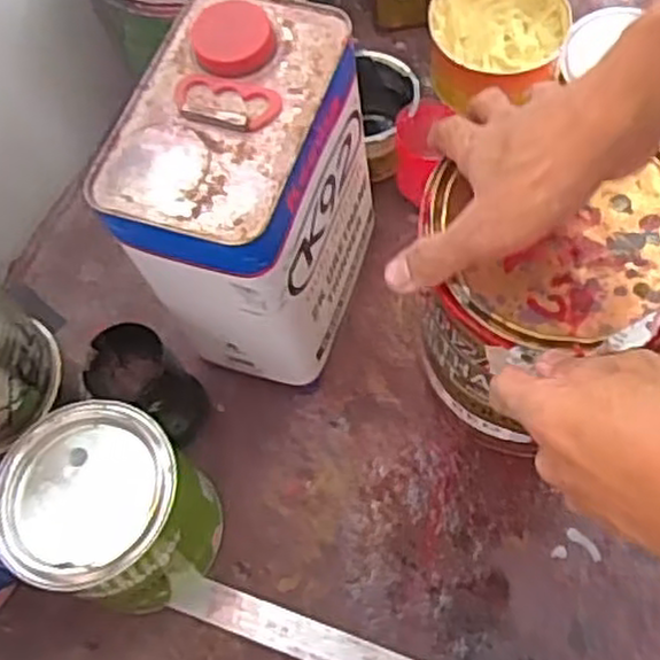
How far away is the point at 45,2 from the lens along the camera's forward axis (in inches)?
25.40

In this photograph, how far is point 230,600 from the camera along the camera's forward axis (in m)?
0.607

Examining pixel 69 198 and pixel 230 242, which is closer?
pixel 230 242

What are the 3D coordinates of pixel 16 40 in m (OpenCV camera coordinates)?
(-0.237, -0.220, 0.631)

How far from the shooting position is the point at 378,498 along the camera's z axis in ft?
2.039

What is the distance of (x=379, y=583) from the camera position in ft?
1.971

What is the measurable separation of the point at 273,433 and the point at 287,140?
0.889ft

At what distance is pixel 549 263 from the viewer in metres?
0.456

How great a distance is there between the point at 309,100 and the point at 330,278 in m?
0.157

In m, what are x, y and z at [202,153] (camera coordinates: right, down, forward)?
(-0.070, -0.098, 0.459)

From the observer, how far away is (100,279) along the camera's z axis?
0.726 meters

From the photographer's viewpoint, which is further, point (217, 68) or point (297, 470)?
point (297, 470)

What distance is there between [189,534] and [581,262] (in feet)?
1.069

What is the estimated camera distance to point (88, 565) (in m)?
0.500

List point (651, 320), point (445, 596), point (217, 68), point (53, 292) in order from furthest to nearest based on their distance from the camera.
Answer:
point (53, 292) → point (445, 596) → point (217, 68) → point (651, 320)

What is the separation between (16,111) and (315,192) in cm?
30.0

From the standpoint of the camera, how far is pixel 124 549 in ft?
1.642

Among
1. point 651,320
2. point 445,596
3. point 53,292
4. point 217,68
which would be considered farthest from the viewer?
point 53,292

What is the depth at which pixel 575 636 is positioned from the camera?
22.65 inches

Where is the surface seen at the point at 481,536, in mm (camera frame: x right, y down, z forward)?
(110, 149, 606)

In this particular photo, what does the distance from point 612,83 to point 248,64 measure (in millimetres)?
229

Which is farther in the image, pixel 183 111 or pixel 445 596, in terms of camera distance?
pixel 445 596

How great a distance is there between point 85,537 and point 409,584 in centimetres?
22.5
